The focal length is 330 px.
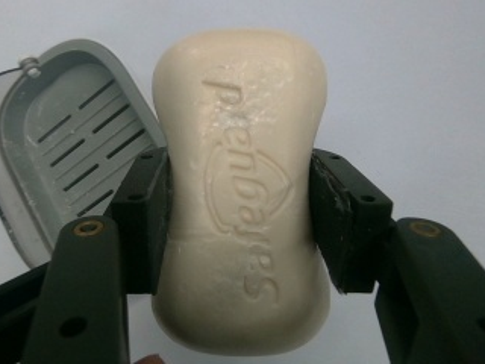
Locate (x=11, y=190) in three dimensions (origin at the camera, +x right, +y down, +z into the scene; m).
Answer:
(-0.115, 0.004, 0.155)

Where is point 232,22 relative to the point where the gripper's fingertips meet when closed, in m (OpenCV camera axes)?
(-0.003, -0.105, 0.117)

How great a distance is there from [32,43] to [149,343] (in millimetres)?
208

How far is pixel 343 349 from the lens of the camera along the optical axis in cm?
19.2

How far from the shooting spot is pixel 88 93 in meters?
0.170

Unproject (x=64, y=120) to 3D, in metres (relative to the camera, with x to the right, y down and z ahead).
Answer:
(-0.097, -0.033, 0.172)

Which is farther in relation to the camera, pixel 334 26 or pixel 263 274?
pixel 334 26

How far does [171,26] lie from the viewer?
0.724 feet

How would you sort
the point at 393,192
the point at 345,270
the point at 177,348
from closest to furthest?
1. the point at 345,270
2. the point at 177,348
3. the point at 393,192

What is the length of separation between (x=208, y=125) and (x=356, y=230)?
40 mm

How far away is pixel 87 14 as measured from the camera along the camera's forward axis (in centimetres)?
21.7

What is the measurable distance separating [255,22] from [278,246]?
19.3cm

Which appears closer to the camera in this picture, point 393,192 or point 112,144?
point 112,144

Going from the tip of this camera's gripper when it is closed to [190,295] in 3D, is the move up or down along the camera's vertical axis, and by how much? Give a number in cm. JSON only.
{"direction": "down", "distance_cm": 3.1}

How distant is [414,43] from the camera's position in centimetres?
23.2

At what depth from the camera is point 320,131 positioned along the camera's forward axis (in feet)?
0.704

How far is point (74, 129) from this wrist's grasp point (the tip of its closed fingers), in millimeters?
110

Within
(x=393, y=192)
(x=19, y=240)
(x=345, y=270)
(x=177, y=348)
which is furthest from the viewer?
(x=393, y=192)

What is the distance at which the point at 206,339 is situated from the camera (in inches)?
3.04

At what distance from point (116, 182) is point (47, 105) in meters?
0.060

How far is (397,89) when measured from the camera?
0.737ft

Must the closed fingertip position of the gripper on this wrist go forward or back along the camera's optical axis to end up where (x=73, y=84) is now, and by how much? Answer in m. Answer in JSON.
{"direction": "forward", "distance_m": 0.064}

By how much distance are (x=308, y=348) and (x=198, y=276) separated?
0.143 meters

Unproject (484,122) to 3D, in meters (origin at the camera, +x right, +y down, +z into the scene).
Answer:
(0.156, -0.039, 0.225)

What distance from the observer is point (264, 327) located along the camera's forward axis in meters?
0.077

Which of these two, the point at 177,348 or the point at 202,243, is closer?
the point at 202,243
